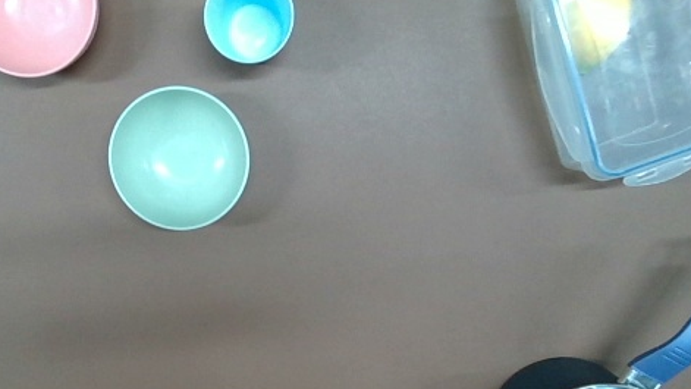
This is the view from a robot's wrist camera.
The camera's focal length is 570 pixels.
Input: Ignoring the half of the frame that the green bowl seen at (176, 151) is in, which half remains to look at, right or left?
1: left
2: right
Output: 2
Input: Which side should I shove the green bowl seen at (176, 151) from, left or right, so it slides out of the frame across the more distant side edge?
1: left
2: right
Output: 1
